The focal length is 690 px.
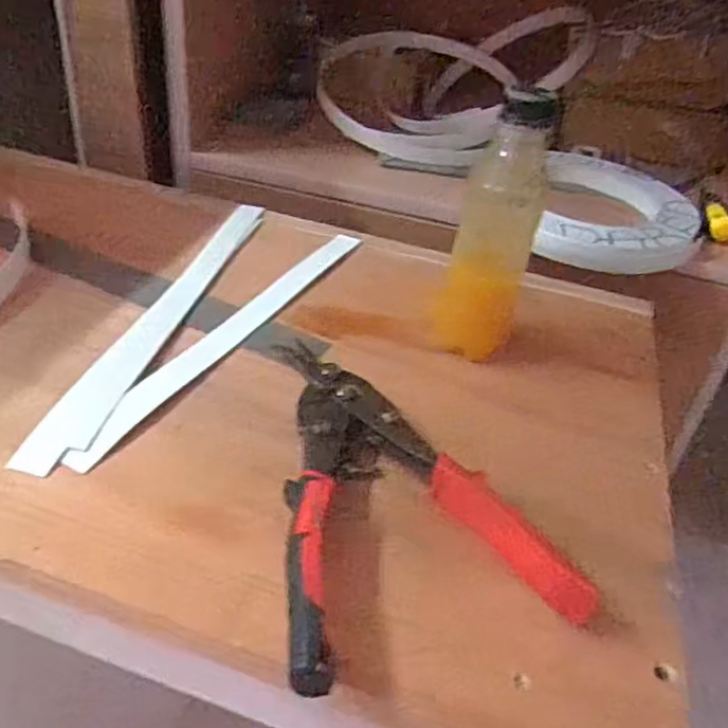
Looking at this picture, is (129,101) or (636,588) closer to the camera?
(636,588)

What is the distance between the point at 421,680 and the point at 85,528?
17.3 centimetres

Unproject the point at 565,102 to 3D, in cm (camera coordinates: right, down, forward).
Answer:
(28.1, -36.6, 96.1)

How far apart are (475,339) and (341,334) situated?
9.4cm

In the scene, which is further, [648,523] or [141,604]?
[648,523]

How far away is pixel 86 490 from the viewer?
0.353 metres

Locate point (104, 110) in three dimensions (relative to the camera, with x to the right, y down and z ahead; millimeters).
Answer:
(-319, -311, 826)

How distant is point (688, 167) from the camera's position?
3.099 ft

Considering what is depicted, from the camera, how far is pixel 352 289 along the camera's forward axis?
538mm

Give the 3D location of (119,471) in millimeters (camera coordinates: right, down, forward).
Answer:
(-131, 57, 365)

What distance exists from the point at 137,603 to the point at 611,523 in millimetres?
251

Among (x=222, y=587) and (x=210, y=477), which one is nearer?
(x=222, y=587)

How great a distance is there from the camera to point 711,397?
32.48 inches

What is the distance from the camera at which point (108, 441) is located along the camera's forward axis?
1.242ft

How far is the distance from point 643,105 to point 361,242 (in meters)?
0.564

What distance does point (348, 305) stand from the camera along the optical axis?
1.705 ft

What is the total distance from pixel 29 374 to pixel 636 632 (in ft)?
1.196

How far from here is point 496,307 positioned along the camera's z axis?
0.460 m

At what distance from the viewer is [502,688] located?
298 millimetres

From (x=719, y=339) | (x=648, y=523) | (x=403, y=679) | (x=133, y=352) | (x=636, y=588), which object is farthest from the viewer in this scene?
(x=719, y=339)

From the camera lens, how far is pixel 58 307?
47.9 centimetres

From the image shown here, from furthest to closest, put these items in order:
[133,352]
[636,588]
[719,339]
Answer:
[719,339] → [133,352] → [636,588]

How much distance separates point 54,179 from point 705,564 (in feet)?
4.336
